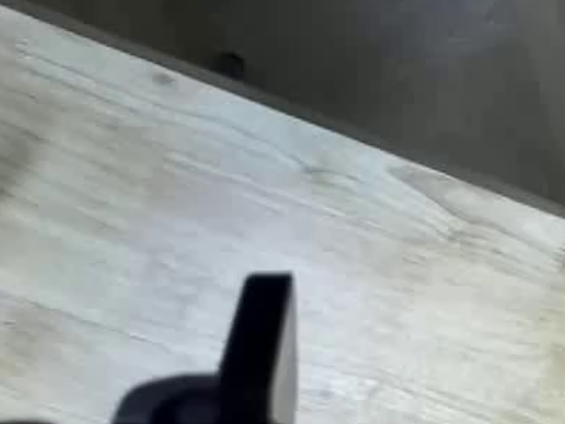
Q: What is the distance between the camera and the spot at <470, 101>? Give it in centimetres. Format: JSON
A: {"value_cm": 122}
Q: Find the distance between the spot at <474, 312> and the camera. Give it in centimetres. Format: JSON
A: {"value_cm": 54}
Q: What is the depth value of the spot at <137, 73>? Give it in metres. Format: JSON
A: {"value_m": 0.51}
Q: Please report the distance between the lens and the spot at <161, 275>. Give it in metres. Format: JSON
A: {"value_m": 0.54}
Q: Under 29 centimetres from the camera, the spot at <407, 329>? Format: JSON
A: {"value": false}
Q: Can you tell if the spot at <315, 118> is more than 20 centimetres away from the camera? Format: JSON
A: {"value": true}
